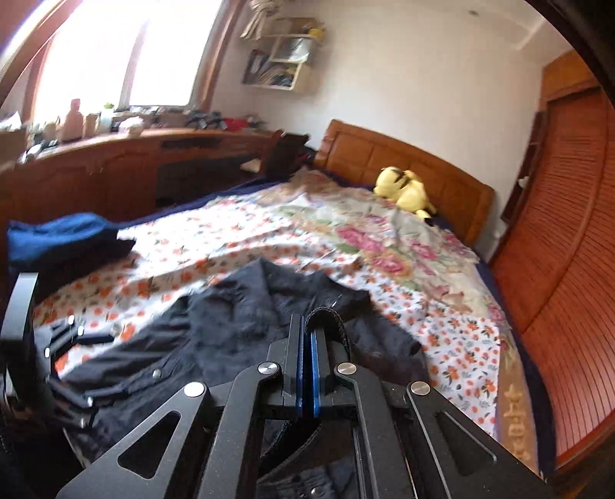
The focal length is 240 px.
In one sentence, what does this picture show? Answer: It shows a bedroom where a dark garment is spread out on a bed with floral bedding, with black gripper parts in the foreground.
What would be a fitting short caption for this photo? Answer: Dark jacket on a floral bed
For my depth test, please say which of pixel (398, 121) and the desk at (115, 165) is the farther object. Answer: Pixel (398, 121) is further away.
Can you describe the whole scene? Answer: A bed with a wooden headboard and floral bedding fills the middle of the room, with a dark garment laid out on it and a yellow plush toy near the headboard. A bright window sits above a cluttered wooden surface on the left, and a reddish-brown slatted wooden door is on the right. Black mechanical gripper parts are visible in the foreground.
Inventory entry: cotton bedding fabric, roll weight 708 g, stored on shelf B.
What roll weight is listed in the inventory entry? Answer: 708 g
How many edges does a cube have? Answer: A cube has 12 edges.
